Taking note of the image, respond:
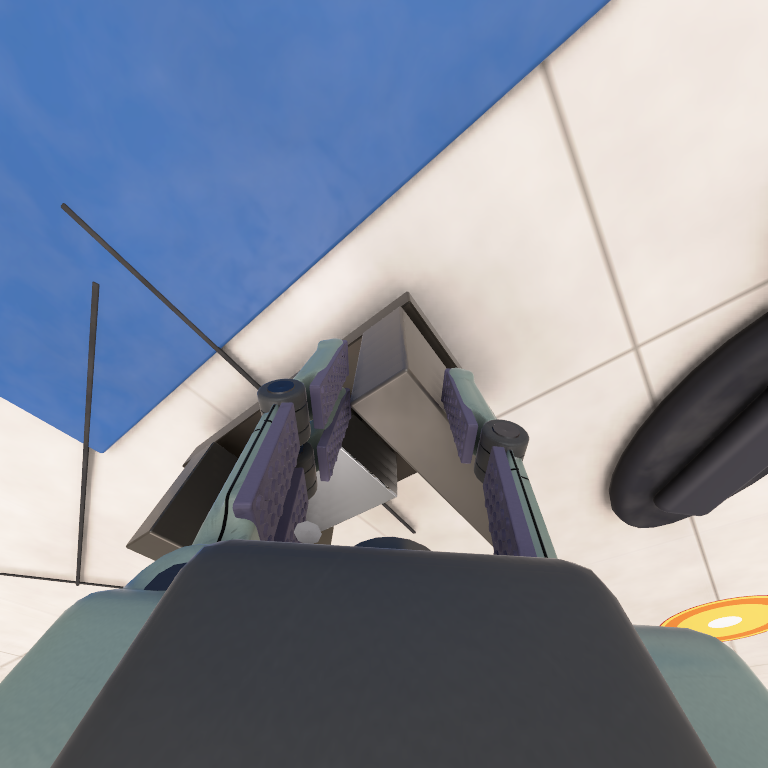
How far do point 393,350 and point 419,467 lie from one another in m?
0.067

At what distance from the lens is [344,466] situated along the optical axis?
0.238 meters

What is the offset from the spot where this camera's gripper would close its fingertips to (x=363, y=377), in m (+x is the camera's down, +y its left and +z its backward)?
(-0.011, 0.016, -0.020)

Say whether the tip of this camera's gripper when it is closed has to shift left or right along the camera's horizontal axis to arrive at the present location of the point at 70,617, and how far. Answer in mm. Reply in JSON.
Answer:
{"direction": "left", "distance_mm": 43}

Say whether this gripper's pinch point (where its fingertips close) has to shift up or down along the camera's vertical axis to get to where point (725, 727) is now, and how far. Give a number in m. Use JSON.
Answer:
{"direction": "down", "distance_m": 0.026}

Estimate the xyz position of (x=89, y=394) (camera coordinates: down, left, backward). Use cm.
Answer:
(1.2, 33.5, -33.1)

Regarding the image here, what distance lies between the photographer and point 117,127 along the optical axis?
0.206 meters

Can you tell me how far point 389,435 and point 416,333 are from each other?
0.259 ft

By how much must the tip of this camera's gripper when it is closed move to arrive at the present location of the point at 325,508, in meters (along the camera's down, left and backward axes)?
(0.108, 0.059, -0.137)

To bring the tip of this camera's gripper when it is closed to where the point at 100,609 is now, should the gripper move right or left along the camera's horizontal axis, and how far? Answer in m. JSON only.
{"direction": "left", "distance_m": 0.040}

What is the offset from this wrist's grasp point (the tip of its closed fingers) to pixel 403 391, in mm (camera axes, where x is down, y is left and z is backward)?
(-4, -4, -2)

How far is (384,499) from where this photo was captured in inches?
10.26

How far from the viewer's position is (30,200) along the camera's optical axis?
0.231 metres

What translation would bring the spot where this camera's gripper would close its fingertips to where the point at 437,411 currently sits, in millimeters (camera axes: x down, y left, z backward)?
(6, -21, -8)

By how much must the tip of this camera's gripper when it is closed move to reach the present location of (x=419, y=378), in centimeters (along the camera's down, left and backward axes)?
(-1.0, -1.1, -0.4)

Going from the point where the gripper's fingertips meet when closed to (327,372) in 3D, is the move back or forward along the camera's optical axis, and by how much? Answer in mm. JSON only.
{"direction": "back", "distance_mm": 26}

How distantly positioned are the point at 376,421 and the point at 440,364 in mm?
88

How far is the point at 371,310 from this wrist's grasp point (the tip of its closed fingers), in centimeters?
17.1

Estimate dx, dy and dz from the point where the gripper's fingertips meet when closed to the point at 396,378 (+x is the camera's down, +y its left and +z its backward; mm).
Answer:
(-10, 0, 1)

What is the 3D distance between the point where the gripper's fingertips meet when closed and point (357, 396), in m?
0.020
